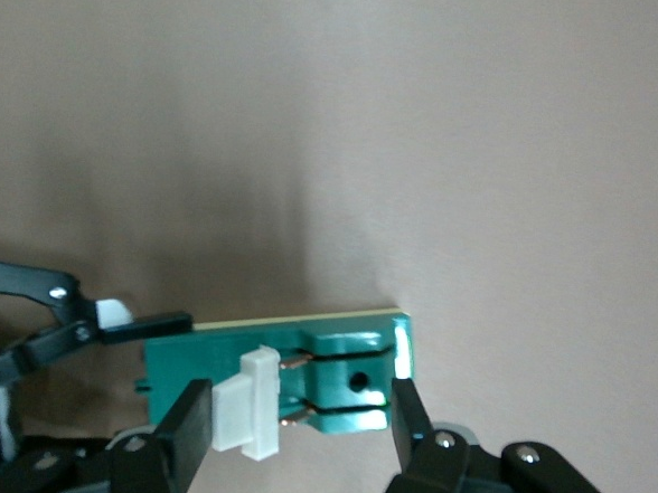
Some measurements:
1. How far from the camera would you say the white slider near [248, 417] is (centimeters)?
~15.2 cm.
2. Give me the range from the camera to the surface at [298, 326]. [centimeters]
~19.4 cm.
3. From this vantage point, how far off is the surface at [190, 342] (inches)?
~7.4 in.
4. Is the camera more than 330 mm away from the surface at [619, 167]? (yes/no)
No.
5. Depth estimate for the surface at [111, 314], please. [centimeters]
~18.4 cm.
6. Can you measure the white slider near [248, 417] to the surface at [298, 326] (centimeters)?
~5.0 cm.
